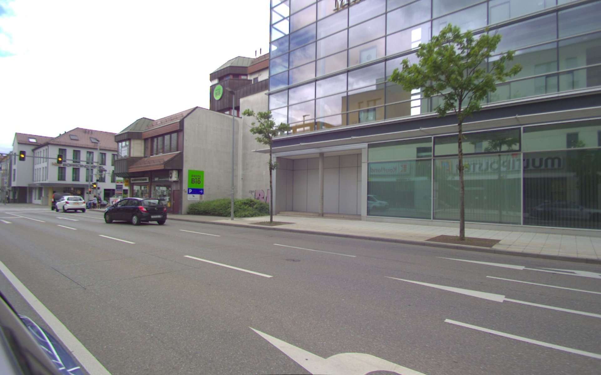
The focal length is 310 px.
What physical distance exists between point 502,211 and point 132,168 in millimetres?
29059

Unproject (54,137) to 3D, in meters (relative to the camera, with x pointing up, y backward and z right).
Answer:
(10.09, -66.72, -51.46)

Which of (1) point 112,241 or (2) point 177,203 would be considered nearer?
(1) point 112,241

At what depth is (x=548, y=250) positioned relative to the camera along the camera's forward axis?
833 centimetres

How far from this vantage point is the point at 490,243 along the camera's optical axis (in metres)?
9.47

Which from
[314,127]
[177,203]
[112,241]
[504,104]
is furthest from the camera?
[177,203]

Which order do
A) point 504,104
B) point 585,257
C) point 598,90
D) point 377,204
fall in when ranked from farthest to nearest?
point 377,204
point 504,104
point 598,90
point 585,257

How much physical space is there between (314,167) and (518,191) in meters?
12.5

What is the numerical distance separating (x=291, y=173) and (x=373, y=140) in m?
7.84

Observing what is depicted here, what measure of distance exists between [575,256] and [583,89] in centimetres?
760

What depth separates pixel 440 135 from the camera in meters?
15.6

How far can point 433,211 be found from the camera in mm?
15206

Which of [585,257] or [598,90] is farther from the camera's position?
[598,90]

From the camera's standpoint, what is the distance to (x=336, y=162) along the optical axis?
70.0 ft

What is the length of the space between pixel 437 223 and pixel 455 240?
5157mm

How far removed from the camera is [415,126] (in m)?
15.9

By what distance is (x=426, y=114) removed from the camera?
15.6 m

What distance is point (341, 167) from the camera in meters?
21.0

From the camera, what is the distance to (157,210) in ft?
52.7

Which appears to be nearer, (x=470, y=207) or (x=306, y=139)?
(x=470, y=207)

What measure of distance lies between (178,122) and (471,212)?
21954 mm

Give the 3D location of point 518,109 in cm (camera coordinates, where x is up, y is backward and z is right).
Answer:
(312, -1307, 932)

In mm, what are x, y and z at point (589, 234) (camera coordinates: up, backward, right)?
(-1649, -11004, 10364)
